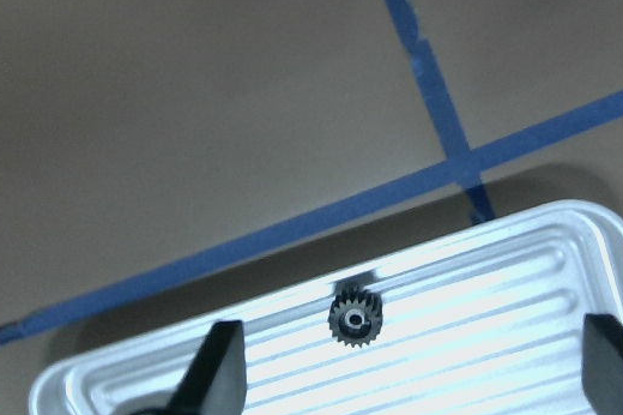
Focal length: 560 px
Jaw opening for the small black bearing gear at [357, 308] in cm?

Somewhere near 2.1cm.

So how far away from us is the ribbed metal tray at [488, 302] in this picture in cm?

Close to 23.0cm.

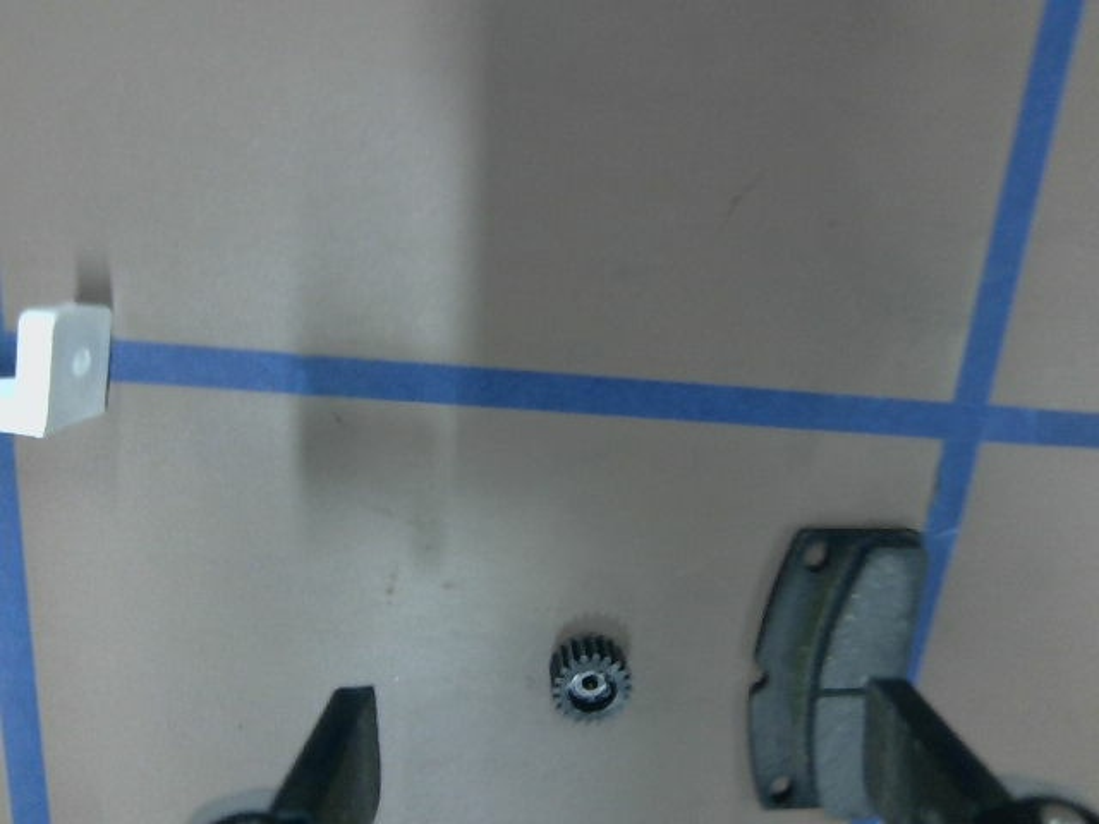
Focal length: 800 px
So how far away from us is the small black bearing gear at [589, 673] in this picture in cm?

Close to 21.2cm.

